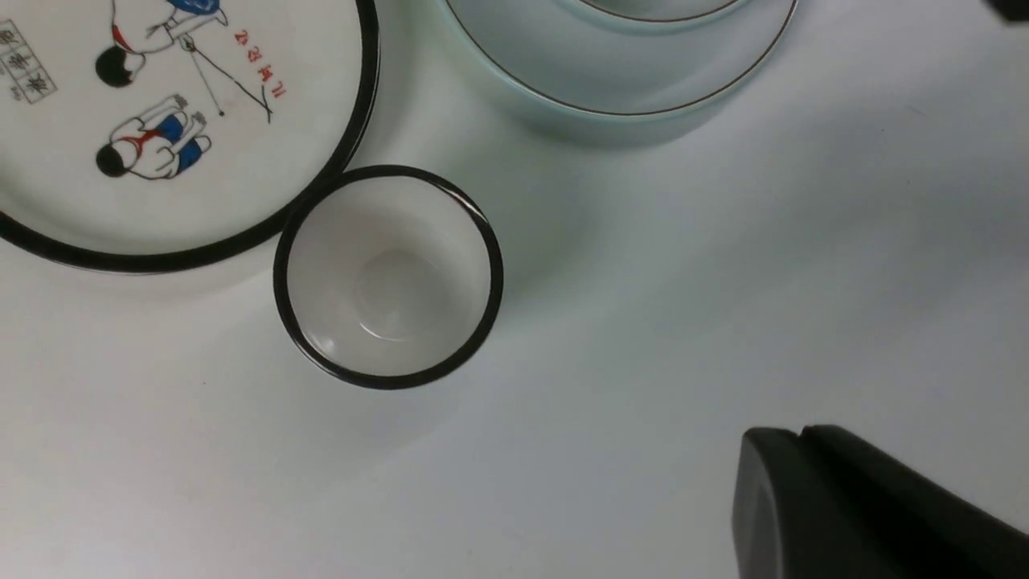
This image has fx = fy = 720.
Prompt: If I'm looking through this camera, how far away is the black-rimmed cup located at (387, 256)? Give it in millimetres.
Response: 314 millimetres

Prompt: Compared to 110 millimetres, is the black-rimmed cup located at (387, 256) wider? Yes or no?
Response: no

